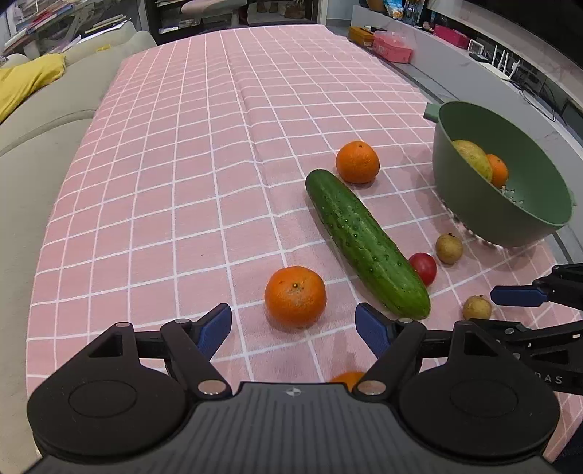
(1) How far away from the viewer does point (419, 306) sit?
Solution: About 0.178 metres.
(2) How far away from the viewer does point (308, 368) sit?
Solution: About 0.181 metres.
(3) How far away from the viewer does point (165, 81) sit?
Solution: About 0.437 metres.
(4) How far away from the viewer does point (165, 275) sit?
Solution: About 0.217 metres.
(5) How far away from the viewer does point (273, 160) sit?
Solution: About 0.296 metres.
